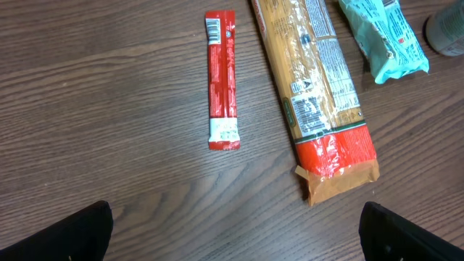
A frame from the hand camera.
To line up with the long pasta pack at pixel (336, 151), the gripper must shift right.
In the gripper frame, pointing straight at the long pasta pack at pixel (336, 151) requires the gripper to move down.
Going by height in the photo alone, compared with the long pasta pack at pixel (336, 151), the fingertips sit lower.
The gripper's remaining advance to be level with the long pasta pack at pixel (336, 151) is 14.1 cm.
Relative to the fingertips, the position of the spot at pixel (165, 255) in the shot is lower.
